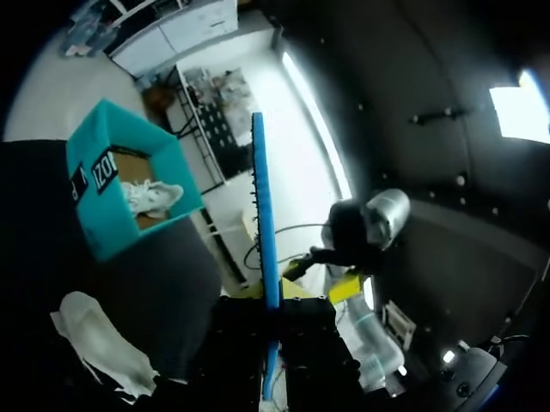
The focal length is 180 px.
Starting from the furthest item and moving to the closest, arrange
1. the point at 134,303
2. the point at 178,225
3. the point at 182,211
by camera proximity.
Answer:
1. the point at 178,225
2. the point at 182,211
3. the point at 134,303

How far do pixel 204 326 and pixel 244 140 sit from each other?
2556 mm

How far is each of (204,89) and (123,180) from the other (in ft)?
9.777

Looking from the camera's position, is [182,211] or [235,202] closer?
[182,211]

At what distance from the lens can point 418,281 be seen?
104.08 inches

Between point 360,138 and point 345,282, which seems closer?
point 345,282

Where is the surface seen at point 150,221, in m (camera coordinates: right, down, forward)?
(-0.383, 0.033, 0.460)

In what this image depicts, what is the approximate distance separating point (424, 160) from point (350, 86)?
1.742 metres

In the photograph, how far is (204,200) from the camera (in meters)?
2.970

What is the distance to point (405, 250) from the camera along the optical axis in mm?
2924

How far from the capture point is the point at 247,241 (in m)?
3.292

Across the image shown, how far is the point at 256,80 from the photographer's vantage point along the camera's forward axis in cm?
267.4

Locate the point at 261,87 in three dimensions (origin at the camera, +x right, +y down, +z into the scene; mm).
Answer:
(-258, -2223, 2719)

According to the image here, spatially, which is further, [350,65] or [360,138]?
[360,138]

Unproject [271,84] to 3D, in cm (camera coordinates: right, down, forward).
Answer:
(-7.4, -232.4, 273.9)

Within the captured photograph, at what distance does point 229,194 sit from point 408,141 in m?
2.956

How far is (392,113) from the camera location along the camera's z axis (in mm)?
1957

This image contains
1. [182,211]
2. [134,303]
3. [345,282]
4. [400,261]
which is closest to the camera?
[345,282]

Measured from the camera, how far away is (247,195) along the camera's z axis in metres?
3.048

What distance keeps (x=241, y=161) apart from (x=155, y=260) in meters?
2.288

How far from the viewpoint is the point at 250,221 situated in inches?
119.70

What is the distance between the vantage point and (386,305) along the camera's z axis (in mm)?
2956

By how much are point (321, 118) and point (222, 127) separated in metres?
1.518
